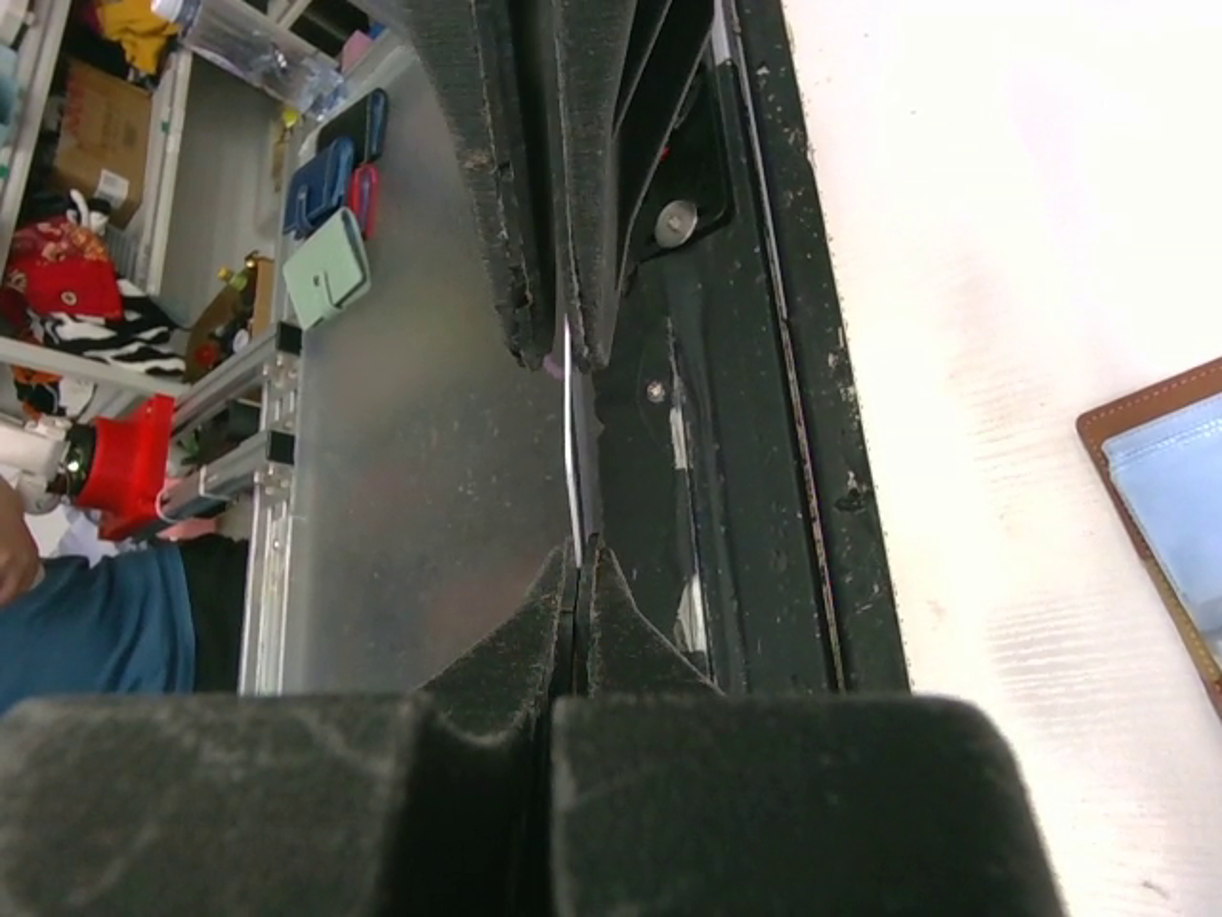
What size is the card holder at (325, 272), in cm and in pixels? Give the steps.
True span ≈ 8.1 cm
Edge pixels: (313, 233), (342, 310)
Span in the image = √((342 − 313)² + (310 − 233)²) = 82 px
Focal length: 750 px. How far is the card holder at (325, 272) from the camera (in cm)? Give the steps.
Distance from the camera = focal length × true span / span in the image = 750 × 8.1 / 82 = 74.1 cm
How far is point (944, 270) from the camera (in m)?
0.335
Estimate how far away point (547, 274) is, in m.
0.125
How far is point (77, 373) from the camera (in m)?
1.881
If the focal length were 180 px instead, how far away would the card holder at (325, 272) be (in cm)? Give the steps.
Distance from the camera = focal length × true span / span in the image = 180 × 8.1 / 82 = 17.8 cm
